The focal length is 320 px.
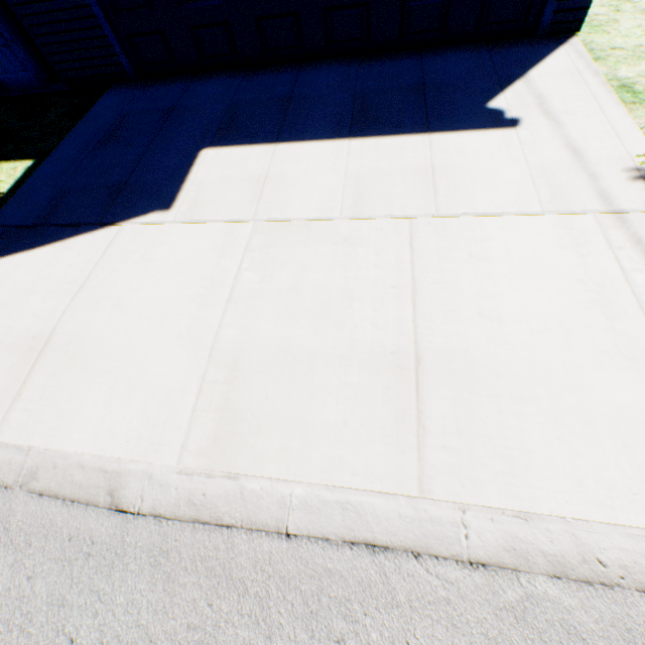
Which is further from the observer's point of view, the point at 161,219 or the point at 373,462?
the point at 161,219

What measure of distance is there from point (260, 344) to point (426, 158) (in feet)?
12.2

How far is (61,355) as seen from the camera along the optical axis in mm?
3715

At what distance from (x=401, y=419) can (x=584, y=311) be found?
6.95 feet

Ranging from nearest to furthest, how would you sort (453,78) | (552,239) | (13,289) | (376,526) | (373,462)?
(376,526) → (373,462) → (552,239) → (13,289) → (453,78)

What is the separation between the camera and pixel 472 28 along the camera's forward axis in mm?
6305

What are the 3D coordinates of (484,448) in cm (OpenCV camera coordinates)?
(134, 105, 268)

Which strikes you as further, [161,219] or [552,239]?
[161,219]

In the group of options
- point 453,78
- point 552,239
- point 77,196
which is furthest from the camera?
point 453,78

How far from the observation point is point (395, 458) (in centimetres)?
273

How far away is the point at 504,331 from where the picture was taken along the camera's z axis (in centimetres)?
316

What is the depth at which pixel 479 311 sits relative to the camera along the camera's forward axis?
10.9ft

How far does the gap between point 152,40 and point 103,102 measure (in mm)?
1741

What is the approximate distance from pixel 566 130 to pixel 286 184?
13.7 feet

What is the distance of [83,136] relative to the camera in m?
6.60

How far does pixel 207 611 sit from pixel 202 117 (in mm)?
7503

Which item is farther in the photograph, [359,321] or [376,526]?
[359,321]

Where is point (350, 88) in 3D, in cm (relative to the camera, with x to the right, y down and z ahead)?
(53, -450, 619)

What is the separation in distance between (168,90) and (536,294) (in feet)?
27.7

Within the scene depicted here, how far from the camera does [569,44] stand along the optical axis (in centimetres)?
596

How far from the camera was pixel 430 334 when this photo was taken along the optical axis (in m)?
3.24

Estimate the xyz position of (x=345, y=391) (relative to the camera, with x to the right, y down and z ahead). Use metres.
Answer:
(0.22, 0.65, 3.06)

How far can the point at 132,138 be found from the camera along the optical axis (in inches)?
247
